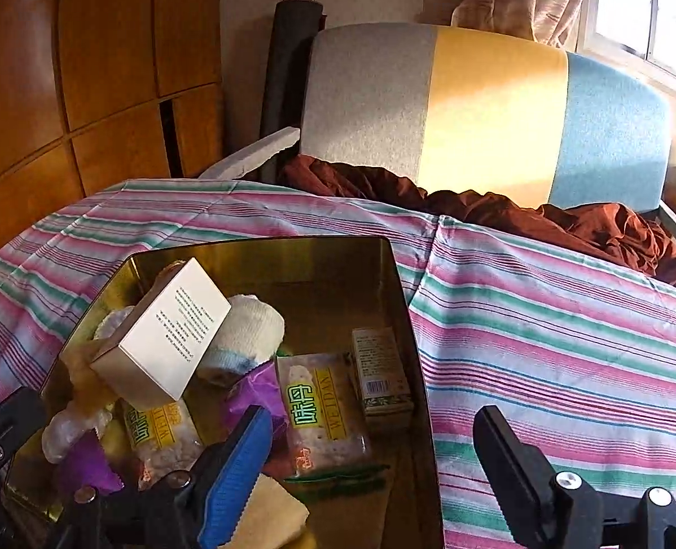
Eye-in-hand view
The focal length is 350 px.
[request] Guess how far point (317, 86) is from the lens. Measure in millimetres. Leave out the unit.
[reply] 944
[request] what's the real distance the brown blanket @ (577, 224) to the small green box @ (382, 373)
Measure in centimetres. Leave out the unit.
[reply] 52.3
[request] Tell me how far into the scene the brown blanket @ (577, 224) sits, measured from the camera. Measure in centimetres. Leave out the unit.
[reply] 51.2
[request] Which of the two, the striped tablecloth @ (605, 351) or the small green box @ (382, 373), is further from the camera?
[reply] striped tablecloth
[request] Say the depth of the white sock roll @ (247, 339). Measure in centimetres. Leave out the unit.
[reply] 23.5
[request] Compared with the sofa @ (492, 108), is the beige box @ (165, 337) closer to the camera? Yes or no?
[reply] Yes.
